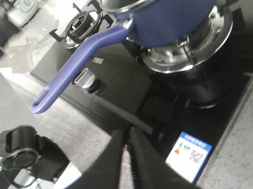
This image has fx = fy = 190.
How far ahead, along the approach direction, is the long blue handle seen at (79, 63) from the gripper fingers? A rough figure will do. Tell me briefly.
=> Looks like 159 millimeters.
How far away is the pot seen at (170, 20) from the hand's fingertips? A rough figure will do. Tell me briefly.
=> I estimate 205 millimeters.
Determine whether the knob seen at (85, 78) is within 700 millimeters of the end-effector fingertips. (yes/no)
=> Yes.
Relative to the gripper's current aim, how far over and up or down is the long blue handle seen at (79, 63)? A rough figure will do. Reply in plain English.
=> Needs 63 millimeters left and 13 millimeters up to point at the long blue handle seen at (79, 63).
